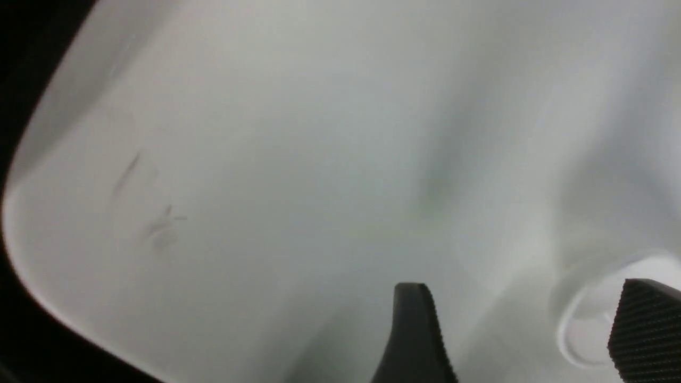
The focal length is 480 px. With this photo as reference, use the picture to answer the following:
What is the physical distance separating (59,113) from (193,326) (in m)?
0.066

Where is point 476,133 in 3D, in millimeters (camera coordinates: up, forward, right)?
(19, 144, 40)

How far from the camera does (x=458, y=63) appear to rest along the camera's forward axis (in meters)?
0.138

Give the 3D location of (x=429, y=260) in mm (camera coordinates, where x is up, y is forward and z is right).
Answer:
(-20, 149, 27)

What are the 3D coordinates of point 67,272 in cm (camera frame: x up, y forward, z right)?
(-1.9, 12.5, -7.1)

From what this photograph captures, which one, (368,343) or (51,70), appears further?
(368,343)

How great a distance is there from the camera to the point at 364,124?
135 millimetres

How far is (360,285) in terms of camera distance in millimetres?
146

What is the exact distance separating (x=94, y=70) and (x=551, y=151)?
0.430 ft

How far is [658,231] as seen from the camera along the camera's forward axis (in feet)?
0.548

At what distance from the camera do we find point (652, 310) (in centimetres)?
10.6

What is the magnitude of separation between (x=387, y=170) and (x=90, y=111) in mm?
79

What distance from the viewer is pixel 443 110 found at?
0.140 metres

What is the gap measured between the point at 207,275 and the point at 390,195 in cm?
5.7

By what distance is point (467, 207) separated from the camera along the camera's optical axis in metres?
0.148

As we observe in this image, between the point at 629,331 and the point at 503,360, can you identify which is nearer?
the point at 629,331

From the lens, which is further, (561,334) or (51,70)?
(561,334)

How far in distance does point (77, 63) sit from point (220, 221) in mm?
52

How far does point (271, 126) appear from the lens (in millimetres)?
129

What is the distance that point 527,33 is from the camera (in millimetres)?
141

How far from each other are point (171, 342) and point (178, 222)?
0.036 m
